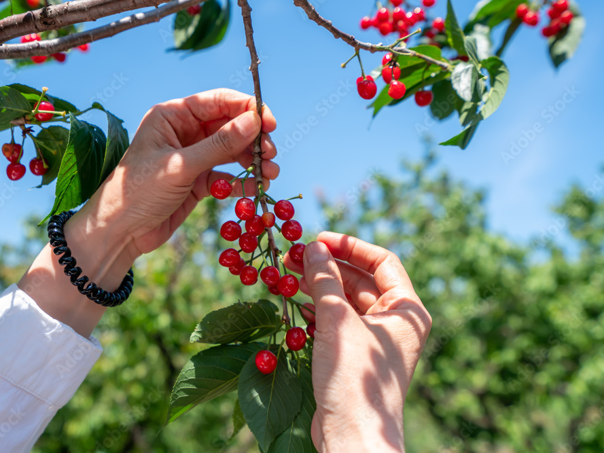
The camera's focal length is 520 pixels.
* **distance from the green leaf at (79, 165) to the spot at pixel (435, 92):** 29 cm
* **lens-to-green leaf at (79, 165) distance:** 32 cm
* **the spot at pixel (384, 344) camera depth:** 29 cm
